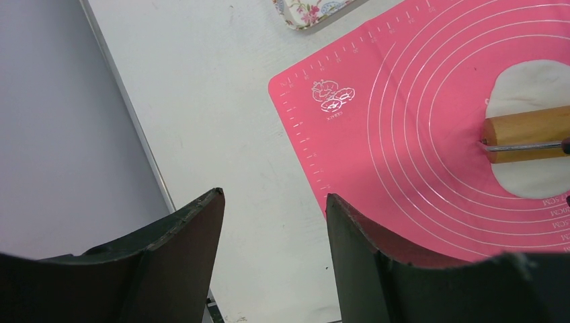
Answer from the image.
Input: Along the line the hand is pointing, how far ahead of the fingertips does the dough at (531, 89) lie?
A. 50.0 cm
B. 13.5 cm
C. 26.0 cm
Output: B
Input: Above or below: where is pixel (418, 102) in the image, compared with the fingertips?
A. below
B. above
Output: B
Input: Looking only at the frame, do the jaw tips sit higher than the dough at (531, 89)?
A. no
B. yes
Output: A
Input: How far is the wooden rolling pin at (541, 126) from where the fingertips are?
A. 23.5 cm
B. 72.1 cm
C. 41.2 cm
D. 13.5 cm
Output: A
